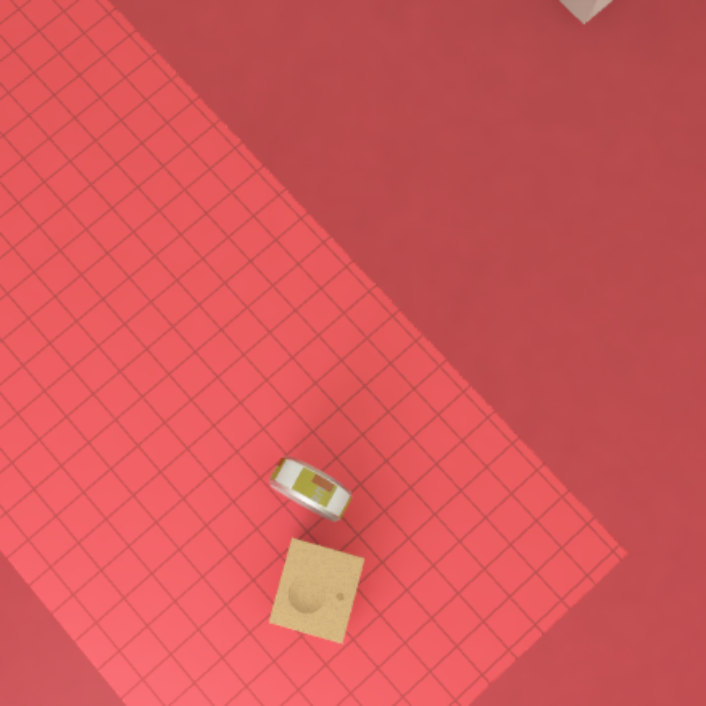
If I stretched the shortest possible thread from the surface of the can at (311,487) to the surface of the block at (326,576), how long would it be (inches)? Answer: 1
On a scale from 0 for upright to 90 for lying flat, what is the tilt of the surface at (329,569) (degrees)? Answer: 90
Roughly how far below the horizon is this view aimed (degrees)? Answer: 77
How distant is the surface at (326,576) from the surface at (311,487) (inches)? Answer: 3
